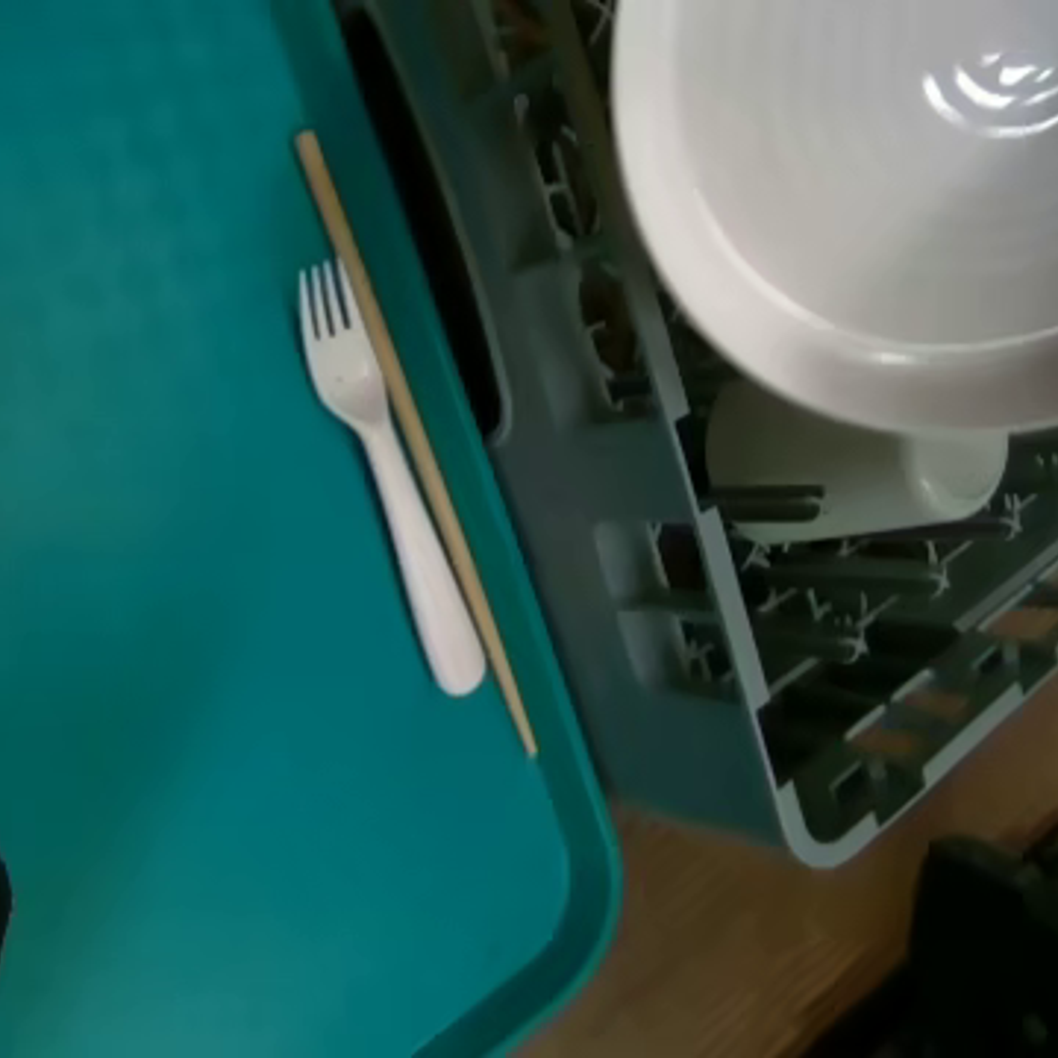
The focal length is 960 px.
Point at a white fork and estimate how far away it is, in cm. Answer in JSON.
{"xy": [345, 368], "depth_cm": 32.4}
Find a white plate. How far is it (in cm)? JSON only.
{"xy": [983, 218], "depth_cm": 23.3}
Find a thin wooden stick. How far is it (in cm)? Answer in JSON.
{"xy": [304, 142], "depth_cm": 31.6}
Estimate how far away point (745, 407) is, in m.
0.363
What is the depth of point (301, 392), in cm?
32.2
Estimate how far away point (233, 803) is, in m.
0.315
